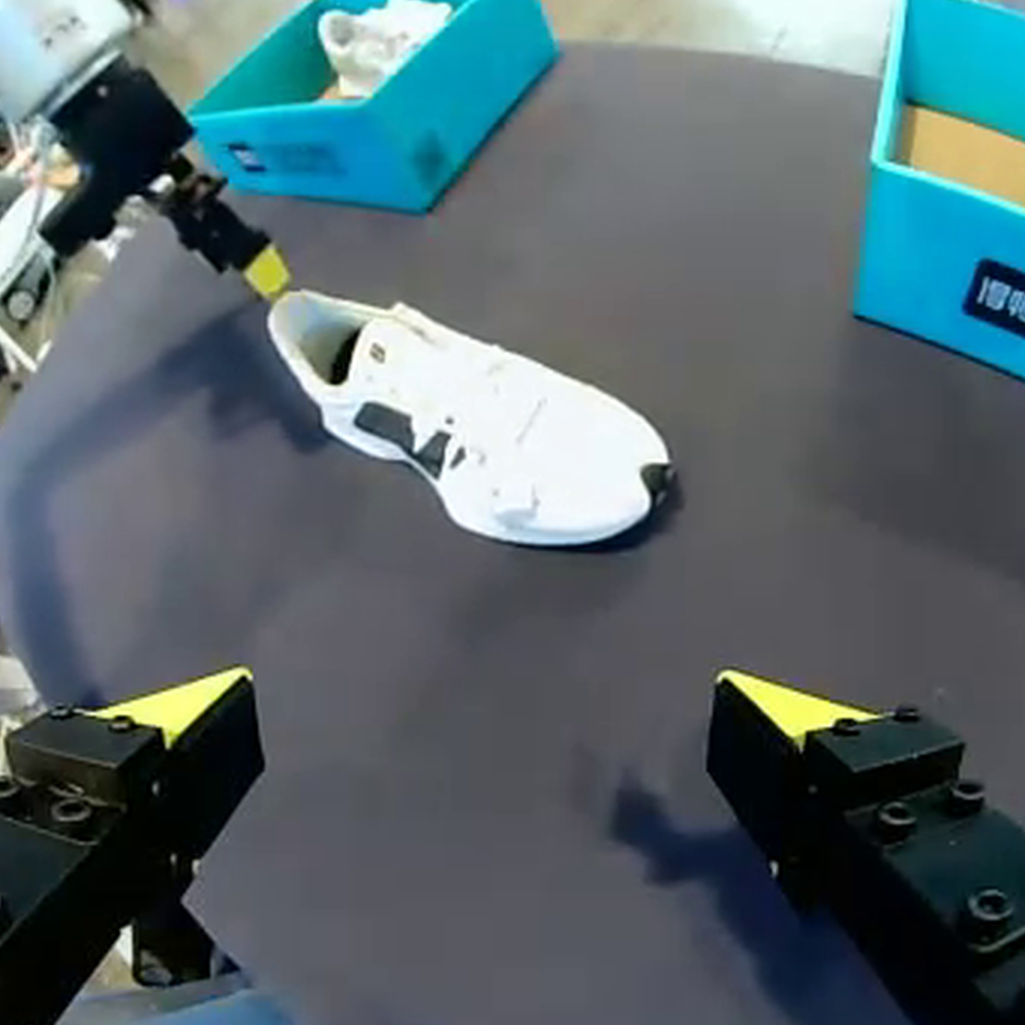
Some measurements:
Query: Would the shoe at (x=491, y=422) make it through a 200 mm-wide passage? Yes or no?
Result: yes
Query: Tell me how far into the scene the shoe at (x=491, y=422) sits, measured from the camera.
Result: Around 381 mm.
